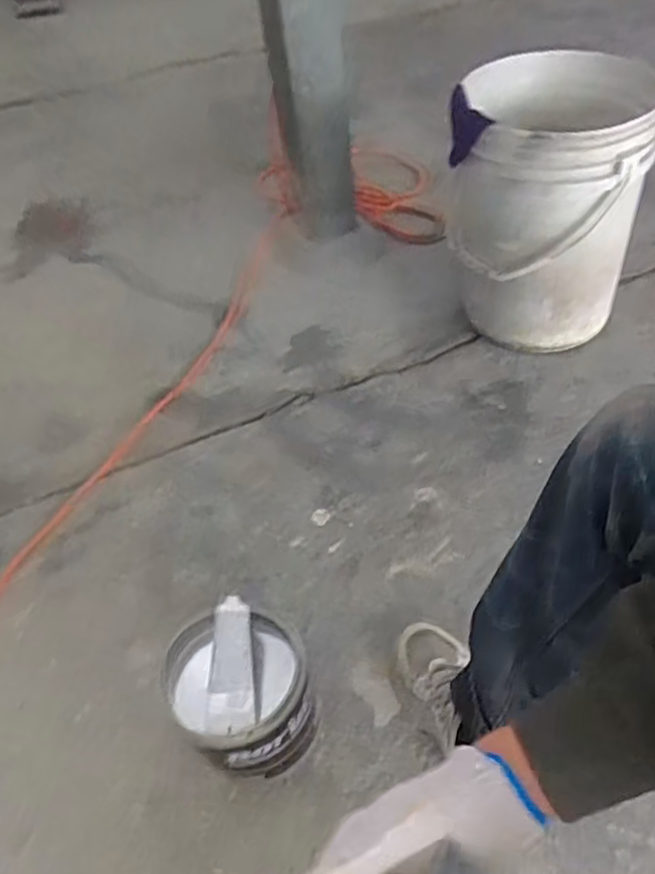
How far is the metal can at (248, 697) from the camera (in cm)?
77.7
